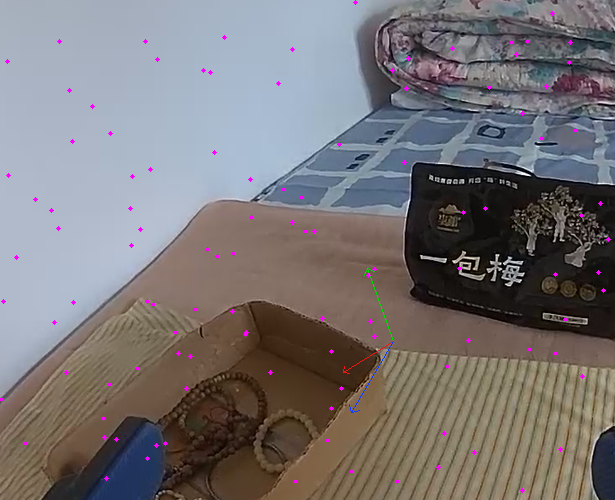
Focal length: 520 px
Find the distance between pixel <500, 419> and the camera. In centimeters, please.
39.3

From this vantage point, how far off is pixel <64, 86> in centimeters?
58.1

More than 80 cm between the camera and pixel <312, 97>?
Yes.

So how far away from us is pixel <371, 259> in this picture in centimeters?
64.8

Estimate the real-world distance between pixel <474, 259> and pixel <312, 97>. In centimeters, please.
69.3

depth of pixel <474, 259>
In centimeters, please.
50.7

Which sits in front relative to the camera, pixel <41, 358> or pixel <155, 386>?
pixel <155, 386>

